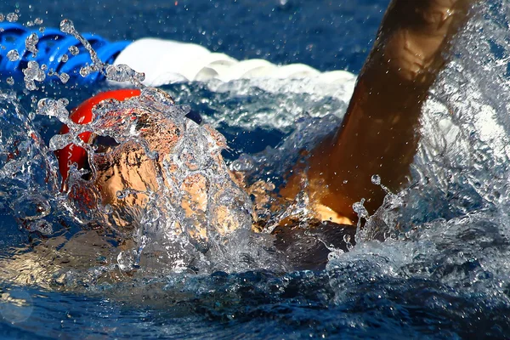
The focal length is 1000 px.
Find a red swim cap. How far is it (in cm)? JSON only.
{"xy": [85, 136], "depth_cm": 112.0}
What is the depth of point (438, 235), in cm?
100.4
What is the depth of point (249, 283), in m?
0.97
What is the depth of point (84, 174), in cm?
110.4
